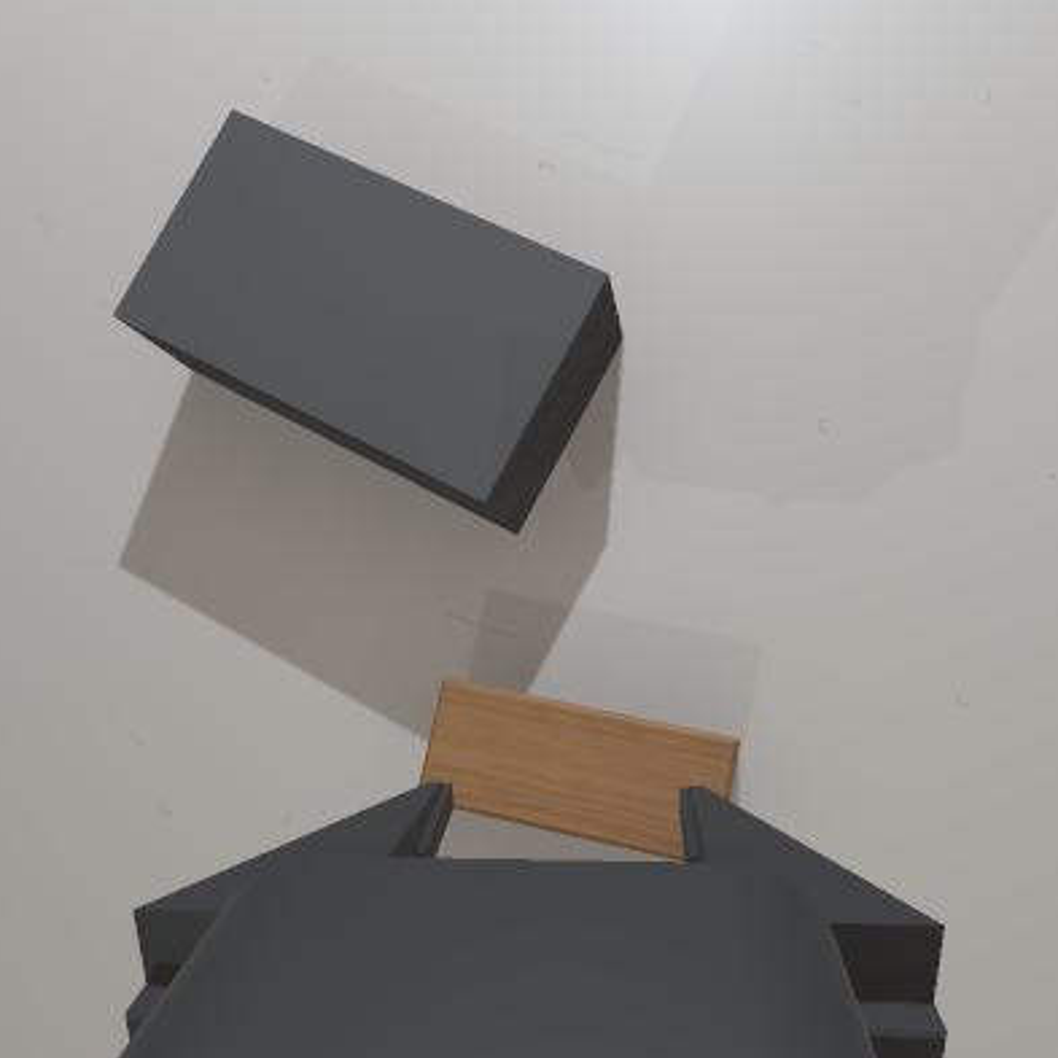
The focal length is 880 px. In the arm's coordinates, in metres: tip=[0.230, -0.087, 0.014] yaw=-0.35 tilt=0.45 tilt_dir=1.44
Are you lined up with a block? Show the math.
Block: pixel (572, 765)
Where the gripper would land: (599, 783)
Error right in the picture ≈ -0.006 m
Error up in the picture ≈ 0.004 m
Picture right, in the arm's axes = (cos(yaw), sin(yaw)) = (cos(-0.35), sin(-0.35)) = (0.939, -0.343)
Picture up, in the arm's axes = (-sin(yaw), cos(yaw)) = (0.343, 0.939)
Move = error right × picture right + error up × picture up = -0.006 × (0.939, -0.343) + 0.004 × (0.343, 0.939) = (-0.004, 0.006) m
New position = tip + move = (0.230, -0.087) + (-0.004, 0.006) = (0.226, -0.081) m
Distance to move = √((-0.004)² + 0.006²) = 0.007 m
Lined up (within 0.02 m)? 0.007 < 0.02, so yes
